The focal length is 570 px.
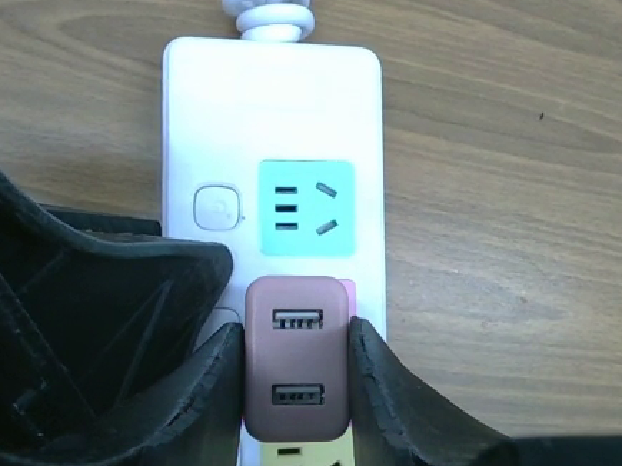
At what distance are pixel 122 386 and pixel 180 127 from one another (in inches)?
3.70

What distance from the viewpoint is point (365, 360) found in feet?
0.378

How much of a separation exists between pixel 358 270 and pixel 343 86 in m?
0.066

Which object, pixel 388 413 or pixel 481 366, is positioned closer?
pixel 388 413

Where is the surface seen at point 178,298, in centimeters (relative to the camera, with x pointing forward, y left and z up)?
(15.8, 3.7, -1.8)

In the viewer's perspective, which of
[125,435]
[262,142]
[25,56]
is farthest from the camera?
[25,56]

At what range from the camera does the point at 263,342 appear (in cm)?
12.9

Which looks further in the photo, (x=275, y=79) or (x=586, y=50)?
(x=586, y=50)

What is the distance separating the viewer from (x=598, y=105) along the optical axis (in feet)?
0.847

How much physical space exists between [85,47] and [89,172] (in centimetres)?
4.9

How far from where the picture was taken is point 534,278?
0.797 ft

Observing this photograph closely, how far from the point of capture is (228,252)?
182 millimetres

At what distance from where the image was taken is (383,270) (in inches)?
7.95

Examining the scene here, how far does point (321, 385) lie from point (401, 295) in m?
0.139

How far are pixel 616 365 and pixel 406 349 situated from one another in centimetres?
9.8

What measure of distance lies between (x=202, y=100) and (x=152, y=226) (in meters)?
0.047

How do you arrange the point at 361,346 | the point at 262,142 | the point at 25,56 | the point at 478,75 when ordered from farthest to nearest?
the point at 478,75
the point at 25,56
the point at 262,142
the point at 361,346

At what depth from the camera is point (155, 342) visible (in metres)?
0.150

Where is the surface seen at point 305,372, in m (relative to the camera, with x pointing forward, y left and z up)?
(0.104, 0.001, -0.026)

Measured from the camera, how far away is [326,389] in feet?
0.313

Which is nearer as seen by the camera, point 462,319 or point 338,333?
point 338,333

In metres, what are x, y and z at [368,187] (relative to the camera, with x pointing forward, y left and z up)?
(0.203, -0.020, 0.016)

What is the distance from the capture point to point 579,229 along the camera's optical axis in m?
0.249
